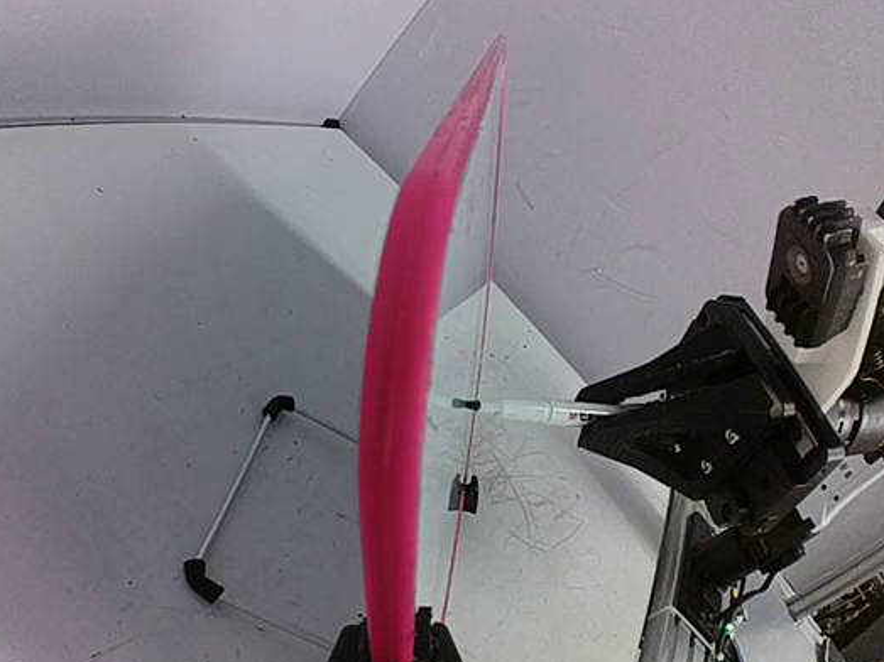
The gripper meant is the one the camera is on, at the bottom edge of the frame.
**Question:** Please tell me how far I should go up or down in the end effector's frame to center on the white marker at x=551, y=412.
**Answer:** Down 28 mm.

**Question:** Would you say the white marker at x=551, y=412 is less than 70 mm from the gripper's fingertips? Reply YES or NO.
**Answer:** NO.

